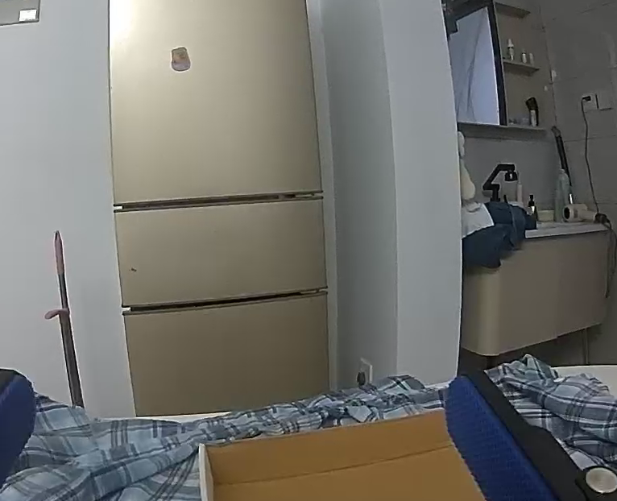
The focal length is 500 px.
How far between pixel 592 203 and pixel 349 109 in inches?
50.83

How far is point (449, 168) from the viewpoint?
1494 millimetres

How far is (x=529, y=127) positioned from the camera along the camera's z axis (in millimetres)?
2102

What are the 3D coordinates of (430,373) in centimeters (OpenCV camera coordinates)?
(40.1, 39.6, 154.3)

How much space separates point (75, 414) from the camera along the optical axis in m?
0.461

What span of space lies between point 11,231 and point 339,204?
1177 millimetres

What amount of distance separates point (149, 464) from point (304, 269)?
0.913 meters

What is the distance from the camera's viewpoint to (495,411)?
3.57 inches

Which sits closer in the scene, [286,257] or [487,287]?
[286,257]

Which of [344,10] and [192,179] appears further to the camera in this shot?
[344,10]

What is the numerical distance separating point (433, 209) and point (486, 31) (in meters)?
1.160

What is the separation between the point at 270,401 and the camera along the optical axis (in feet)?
4.180

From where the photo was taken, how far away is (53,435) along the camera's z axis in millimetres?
409

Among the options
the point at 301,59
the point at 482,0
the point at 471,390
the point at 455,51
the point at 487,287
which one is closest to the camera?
the point at 471,390

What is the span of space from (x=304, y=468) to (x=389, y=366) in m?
1.198

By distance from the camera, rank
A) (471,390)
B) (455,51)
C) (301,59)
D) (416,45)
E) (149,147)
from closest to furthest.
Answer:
1. (471,390)
2. (149,147)
3. (301,59)
4. (416,45)
5. (455,51)

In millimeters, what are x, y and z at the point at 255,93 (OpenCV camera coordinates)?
(-127, -393, 1195)

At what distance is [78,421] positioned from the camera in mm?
455

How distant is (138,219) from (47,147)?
2.108 feet

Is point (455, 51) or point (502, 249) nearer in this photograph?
point (502, 249)

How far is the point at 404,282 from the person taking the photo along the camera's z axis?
1.475 meters

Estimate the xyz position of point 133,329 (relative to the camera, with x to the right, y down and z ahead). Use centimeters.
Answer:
(-42.4, 19.6, 114.7)

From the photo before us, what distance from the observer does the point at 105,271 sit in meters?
1.574
